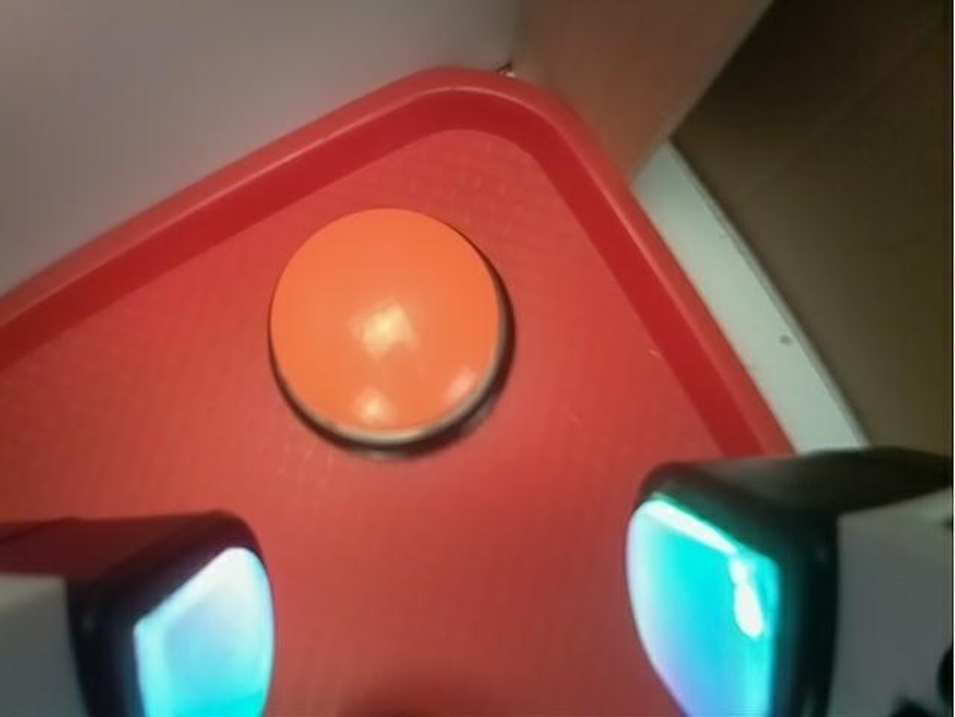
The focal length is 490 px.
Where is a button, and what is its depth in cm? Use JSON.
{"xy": [384, 324], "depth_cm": 15.1}
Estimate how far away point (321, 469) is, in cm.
17.8
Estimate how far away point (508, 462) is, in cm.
18.0
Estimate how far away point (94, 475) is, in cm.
17.6
